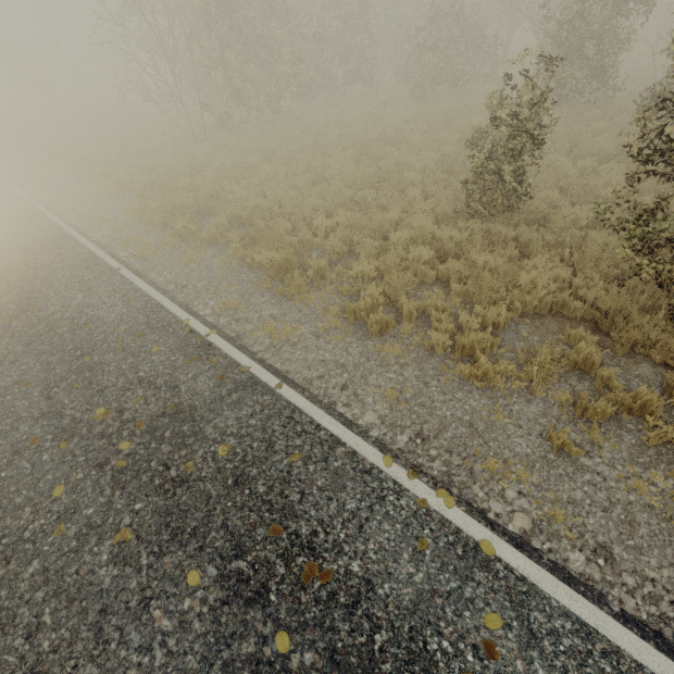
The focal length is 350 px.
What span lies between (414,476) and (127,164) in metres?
18.0

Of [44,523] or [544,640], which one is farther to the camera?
[44,523]

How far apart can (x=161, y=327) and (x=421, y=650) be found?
5.86 m

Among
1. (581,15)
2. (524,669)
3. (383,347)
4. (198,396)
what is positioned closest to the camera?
(524,669)

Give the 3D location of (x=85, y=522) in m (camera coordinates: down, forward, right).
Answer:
(2.00, 3.79, -2.71)

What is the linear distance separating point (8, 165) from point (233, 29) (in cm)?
1327

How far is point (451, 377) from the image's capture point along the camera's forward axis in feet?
16.4

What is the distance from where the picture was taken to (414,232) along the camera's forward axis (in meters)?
7.51

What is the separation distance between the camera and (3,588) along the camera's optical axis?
11.2ft

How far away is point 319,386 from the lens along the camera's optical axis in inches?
202

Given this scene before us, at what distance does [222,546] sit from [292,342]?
316 cm

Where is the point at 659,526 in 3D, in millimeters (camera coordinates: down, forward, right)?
(1869, 3393, 3181)

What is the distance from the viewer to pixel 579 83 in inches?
502

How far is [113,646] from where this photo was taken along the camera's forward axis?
299 centimetres

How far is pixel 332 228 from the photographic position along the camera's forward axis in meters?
9.30

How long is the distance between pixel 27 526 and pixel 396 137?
15.2 metres

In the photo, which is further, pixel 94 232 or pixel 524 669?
pixel 94 232

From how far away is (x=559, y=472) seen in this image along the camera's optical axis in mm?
3878

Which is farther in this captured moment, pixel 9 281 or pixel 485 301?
pixel 9 281

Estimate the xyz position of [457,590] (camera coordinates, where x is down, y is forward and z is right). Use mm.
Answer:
(2234, 3056, 1061)

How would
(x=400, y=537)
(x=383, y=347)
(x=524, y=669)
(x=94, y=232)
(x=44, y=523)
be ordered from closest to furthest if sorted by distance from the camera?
(x=524, y=669)
(x=400, y=537)
(x=44, y=523)
(x=383, y=347)
(x=94, y=232)

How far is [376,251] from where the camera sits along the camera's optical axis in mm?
7561

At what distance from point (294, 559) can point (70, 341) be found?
218 inches
